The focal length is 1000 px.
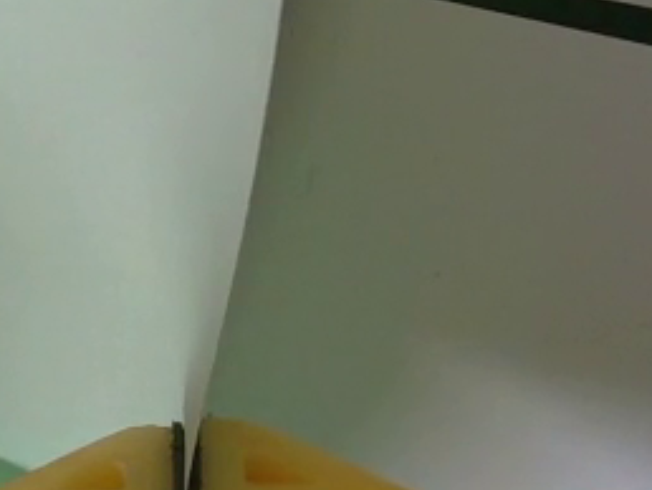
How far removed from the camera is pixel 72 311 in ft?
0.559

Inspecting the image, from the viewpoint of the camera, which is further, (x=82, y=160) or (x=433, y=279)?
(x=82, y=160)

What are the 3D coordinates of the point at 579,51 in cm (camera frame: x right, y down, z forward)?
(2.9, -2.2, 11.8)

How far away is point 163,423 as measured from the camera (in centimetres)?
16.2

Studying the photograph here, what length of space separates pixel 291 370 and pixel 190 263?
0.074ft

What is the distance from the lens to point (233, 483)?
0.081 metres

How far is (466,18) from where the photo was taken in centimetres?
12.5

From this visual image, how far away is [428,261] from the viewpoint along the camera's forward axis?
13.2 centimetres

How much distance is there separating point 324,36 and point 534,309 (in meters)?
0.045

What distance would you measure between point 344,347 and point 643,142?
0.048 metres

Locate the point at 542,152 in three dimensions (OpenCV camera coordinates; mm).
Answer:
(25, -11, 122)

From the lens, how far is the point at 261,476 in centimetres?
8.2

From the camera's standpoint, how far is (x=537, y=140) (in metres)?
0.122

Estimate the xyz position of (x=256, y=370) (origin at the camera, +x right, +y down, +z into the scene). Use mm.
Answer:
(-10, 18, 149)

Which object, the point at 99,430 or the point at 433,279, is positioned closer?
the point at 433,279

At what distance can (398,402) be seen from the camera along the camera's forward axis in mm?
137

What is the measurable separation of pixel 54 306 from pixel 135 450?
93mm

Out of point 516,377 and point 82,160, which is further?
point 82,160

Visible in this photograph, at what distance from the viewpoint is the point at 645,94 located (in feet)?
0.377

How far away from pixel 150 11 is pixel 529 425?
3.10 inches

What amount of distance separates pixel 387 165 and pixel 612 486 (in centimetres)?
4.5
